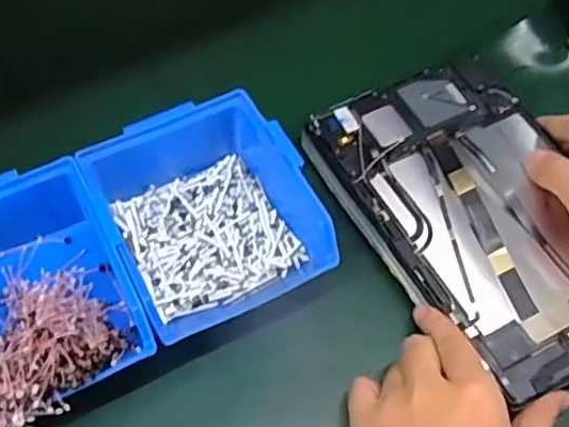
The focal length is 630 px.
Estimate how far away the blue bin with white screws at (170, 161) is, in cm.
41.2
